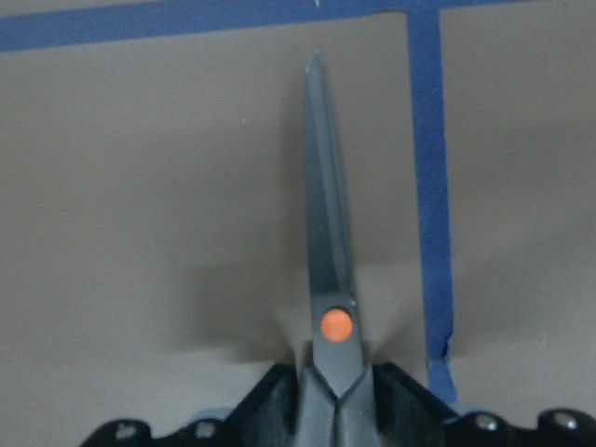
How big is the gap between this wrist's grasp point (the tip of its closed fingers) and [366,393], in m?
0.03

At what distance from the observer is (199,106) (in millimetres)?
133

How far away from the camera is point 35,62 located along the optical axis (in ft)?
0.43

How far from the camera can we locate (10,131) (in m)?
0.13

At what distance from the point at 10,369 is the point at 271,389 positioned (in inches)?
3.57

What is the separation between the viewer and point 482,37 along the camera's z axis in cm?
13.1

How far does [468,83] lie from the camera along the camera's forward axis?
0.13m

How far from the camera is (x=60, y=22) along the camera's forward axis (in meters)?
0.13

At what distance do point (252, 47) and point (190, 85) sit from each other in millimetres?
22

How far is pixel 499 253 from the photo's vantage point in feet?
0.46

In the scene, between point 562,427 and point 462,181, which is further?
point 462,181

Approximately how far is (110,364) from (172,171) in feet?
0.23

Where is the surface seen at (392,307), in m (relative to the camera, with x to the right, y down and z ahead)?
(0.031, 0.027, 0.143)

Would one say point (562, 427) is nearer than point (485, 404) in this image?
Yes

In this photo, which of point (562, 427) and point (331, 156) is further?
point (331, 156)

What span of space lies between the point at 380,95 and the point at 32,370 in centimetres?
14.6

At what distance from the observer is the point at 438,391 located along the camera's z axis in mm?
148

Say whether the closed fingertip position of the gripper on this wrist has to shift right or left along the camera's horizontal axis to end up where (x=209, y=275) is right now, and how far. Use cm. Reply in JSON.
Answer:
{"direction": "left", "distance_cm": 4.2}

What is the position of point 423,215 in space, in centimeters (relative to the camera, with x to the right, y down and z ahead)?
(4.0, -0.3, 13.9)

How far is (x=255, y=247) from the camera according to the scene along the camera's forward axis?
0.14m

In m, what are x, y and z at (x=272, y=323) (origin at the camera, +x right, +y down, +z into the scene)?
(-0.009, 0.033, 0.144)

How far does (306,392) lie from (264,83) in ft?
0.32

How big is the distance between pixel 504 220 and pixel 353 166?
52 millimetres

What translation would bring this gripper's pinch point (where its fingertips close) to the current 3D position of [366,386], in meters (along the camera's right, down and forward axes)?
(0.009, -0.006, -0.022)
